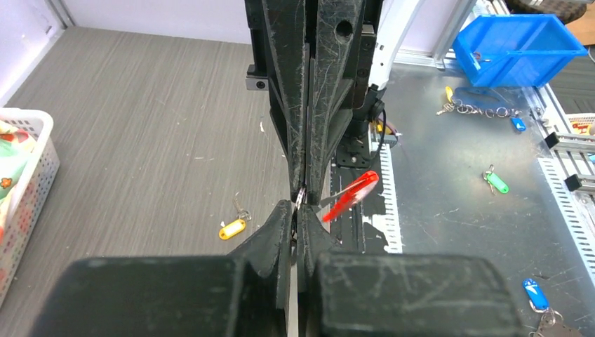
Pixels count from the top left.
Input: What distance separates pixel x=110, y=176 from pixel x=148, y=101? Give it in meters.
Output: roughly 0.200 m
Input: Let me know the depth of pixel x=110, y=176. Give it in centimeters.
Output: roughly 57.2 cm
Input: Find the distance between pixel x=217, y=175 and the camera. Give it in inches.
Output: roughly 23.3 in
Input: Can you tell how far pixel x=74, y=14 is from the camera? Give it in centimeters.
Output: roughly 79.9 cm
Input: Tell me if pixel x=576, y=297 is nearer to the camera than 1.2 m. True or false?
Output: true
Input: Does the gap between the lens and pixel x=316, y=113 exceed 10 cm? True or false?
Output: true
